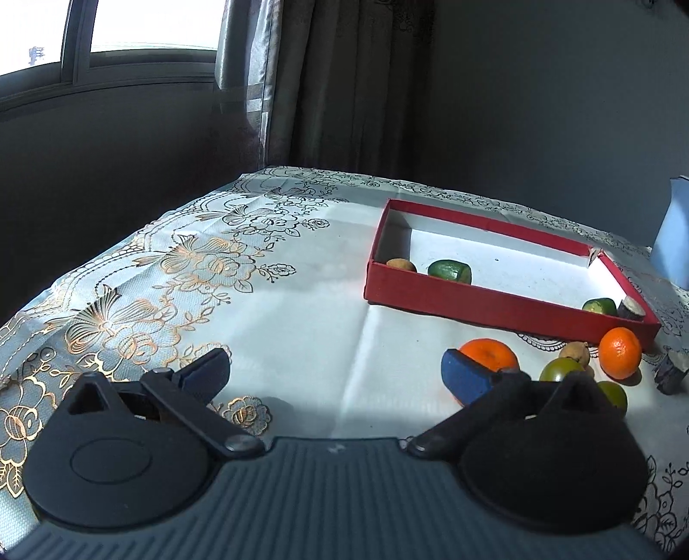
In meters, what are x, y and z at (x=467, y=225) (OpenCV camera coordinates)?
(0.166, -0.061, 0.382)

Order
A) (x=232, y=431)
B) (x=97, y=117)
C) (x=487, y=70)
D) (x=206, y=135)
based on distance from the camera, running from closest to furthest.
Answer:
(x=232, y=431)
(x=97, y=117)
(x=206, y=135)
(x=487, y=70)

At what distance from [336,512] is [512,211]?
646mm

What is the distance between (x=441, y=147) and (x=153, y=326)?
1.34 m

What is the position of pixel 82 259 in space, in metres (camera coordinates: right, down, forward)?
(-0.588, -0.033, 0.571)

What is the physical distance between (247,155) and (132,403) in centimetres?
70.8

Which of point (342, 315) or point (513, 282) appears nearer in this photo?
point (342, 315)

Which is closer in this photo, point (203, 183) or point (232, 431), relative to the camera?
point (232, 431)

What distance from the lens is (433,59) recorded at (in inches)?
43.86

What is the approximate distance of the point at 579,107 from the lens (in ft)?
3.03

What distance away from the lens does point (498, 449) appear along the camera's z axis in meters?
0.05

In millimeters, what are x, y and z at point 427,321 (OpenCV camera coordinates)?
(70, 37, 238)

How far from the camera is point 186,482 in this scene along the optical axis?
45 mm

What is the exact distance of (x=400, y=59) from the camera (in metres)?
1.00

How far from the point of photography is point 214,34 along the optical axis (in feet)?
2.05

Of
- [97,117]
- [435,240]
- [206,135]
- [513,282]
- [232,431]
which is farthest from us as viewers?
[206,135]

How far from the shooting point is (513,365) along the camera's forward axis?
0.16 meters

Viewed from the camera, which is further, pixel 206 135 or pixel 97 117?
pixel 206 135

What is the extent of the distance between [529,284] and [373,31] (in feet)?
2.87

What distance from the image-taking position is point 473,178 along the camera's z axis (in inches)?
49.22

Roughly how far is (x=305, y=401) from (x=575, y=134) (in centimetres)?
146.7

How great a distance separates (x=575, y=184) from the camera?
1056 millimetres

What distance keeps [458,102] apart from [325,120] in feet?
2.50
